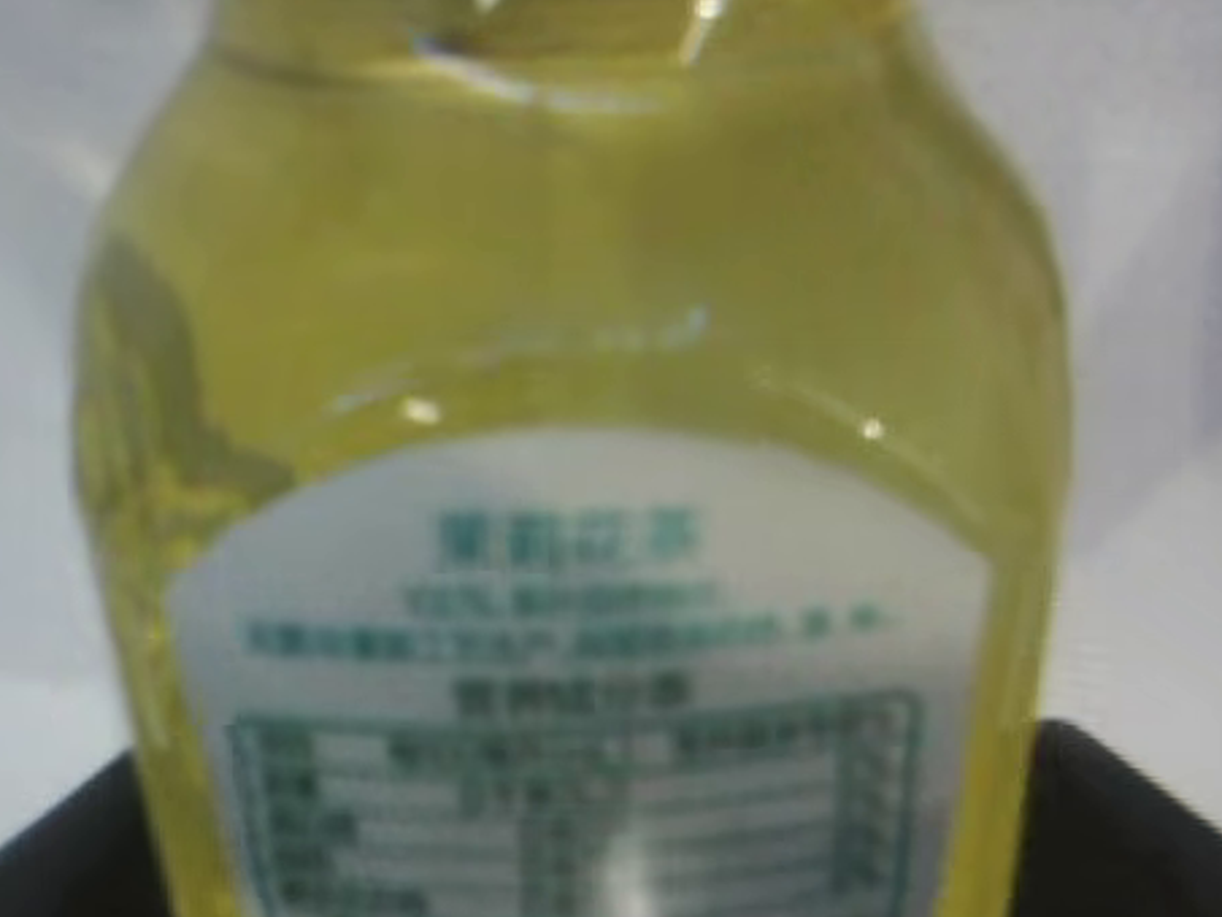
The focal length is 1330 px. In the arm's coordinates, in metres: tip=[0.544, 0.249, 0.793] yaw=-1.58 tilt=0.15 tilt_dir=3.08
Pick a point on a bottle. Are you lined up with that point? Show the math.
Bottle: at (506, 712)
Going straight down, the gripper lands at: (613, 621)
Error right in the image ≈ -0.006 m
Error up in the image ≈ 0.041 m, after correcting for the viewing angle (in raw pixels, the point is below the landing spot)
Image right, in the arm's axes = (cos(yaw), sin(yaw)) = (cos(-1.58), sin(-1.58)) = (-0.009, -1.000)
Image up, in the arm's axes = (-sin(yaw), cos(yaw)) = (1.000, -0.009)
Move = error right × image right + error up × image up = -0.006 × (-0.009, -1.000) + 0.041 × (1.000, -0.009) = (0.041, 0.006) m
Target = tip + move = (0.544, 0.249) + (0.041, 0.006) = (0.585, 0.255) m
Distance to move = √(0.041² + 0.006²) = 0.041 m
Lined up (within 0.02 m)? 0.041 ≥ 0.02, so no
